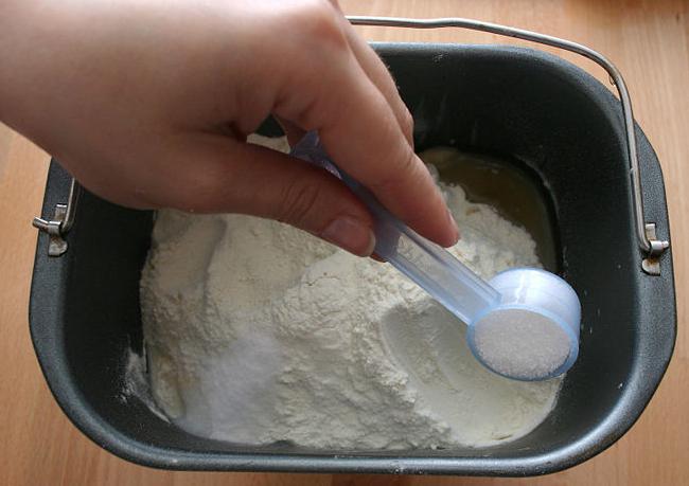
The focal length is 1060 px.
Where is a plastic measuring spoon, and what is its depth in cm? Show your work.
Pixel: (489, 310)
Opposite edges: (292, 154), (571, 363)
Size in pixels = sqrt((571 - 292)^2 + (363 - 154)^2) = 349 px
True size: about 10.1 cm
Depth = focal length * true size / size in pixels = 1060 * 10.1 / 349 = 30.7 cm
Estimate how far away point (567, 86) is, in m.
0.343
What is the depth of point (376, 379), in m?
0.329
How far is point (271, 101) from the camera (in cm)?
25.4
